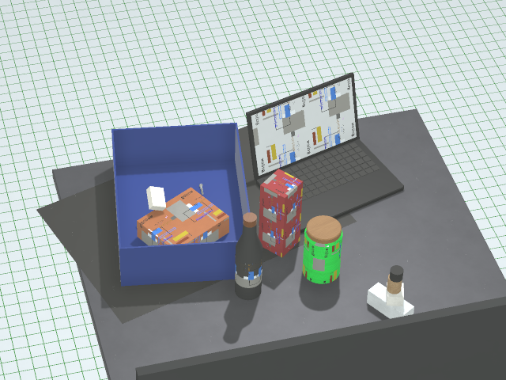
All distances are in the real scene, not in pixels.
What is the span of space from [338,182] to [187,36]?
186.2 cm

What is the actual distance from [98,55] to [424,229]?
2.056 meters

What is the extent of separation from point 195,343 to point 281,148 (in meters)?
0.598

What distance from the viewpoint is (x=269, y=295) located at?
3.841 m

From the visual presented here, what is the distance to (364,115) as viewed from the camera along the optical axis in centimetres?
555.9

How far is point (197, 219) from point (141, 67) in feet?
6.099

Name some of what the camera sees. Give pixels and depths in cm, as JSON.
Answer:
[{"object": "bottle", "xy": [248, 260], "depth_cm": 374.3}, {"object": "box", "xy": [183, 222], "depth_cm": 392.6}]

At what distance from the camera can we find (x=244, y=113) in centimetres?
555.3

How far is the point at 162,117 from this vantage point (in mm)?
5531

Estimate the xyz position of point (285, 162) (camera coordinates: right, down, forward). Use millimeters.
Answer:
(79, -66, 4123)

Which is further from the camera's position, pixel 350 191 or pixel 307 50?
pixel 307 50

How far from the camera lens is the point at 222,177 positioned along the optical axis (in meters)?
4.115

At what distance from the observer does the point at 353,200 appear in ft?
13.298

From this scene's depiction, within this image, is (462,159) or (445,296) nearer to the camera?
(445,296)

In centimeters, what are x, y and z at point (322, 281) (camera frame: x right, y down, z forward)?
(15.6, 20.6, 385.7)

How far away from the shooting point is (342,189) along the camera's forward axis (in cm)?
408.0

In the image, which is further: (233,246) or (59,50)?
(59,50)

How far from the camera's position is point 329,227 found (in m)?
3.798
